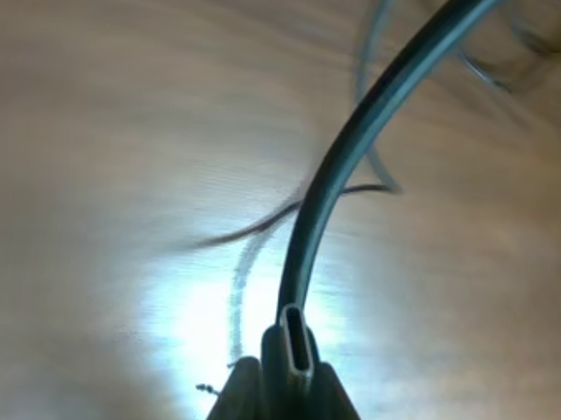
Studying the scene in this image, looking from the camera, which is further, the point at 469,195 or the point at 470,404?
the point at 470,404

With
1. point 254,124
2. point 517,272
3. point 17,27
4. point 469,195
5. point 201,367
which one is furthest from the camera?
point 517,272

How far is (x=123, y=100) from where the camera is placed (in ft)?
0.884

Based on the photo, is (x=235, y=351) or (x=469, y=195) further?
(x=469, y=195)

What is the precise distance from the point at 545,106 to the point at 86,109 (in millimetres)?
326

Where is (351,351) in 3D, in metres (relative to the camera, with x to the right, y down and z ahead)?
(0.053, 0.104, 0.399)

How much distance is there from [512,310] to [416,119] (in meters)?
0.219

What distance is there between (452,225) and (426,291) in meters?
0.055

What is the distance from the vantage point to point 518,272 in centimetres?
45.2

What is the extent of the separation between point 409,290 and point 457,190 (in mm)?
82

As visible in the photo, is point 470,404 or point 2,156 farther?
point 470,404

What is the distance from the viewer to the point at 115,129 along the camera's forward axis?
0.896 feet

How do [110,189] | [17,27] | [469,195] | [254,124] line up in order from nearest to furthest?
[17,27] → [110,189] → [254,124] → [469,195]

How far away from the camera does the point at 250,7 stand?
28.0 cm

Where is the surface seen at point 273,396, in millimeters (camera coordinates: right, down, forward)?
(-1, 27, 78)

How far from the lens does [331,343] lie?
1.275ft

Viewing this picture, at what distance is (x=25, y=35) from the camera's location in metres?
0.242

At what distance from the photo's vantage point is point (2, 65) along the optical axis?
242mm

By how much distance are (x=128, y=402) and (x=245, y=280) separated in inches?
4.04

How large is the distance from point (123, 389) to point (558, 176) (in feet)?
1.195

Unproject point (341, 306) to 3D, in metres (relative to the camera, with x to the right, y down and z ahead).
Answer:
(0.044, 0.068, 0.380)

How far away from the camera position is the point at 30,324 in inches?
11.44

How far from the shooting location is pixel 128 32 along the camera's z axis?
26.0 centimetres
